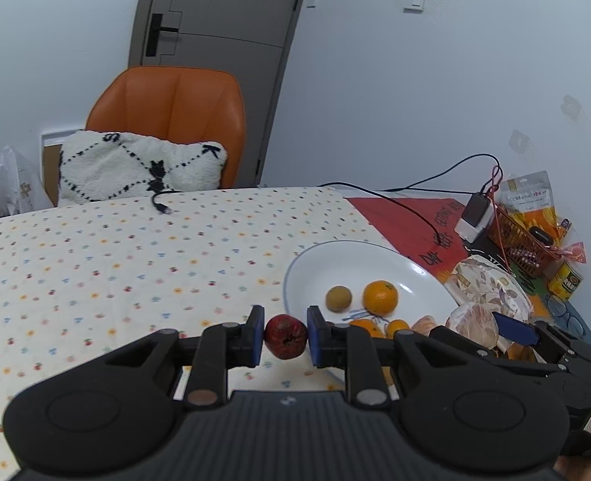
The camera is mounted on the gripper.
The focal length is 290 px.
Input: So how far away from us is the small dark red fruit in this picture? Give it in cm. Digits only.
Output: 14.0
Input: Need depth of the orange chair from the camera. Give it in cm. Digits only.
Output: 73.2
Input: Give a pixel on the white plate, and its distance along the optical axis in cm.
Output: <316, 258>, 31.6 centimetres
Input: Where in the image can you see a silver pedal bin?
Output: not visible
